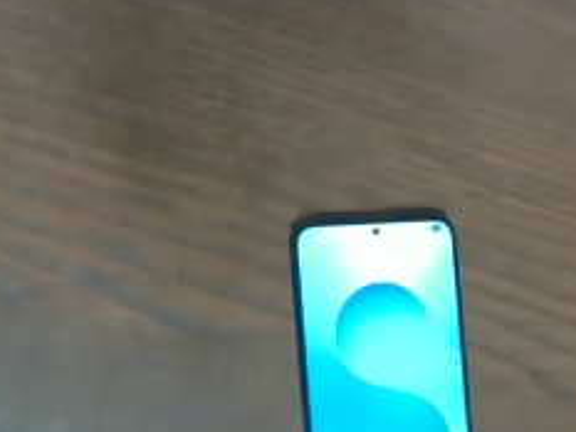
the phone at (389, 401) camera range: 13.6 inches
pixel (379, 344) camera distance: 13.7 inches
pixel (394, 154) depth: 14.7 inches
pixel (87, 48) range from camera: 13.7 inches
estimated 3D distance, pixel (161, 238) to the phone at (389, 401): 4.7 inches
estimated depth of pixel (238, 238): 13.8 inches
